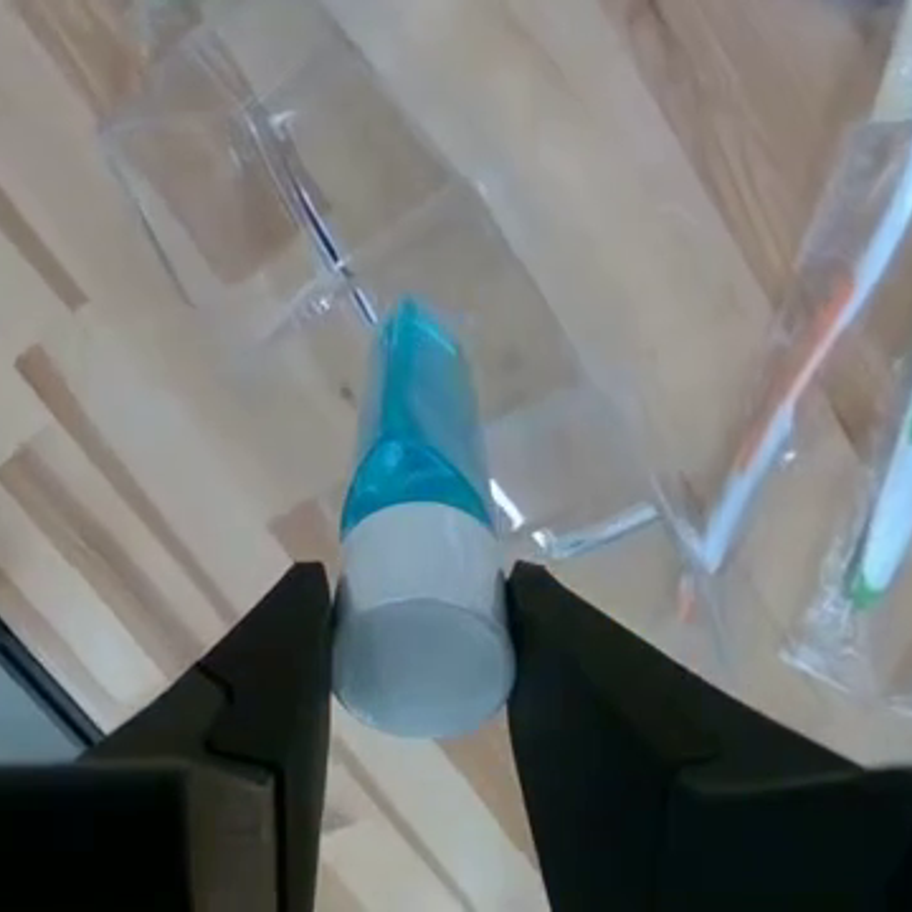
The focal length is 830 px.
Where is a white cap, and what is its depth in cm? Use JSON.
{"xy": [424, 667], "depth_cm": 9.1}
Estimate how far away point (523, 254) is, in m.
0.234
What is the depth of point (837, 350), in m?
0.223
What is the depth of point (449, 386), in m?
0.150
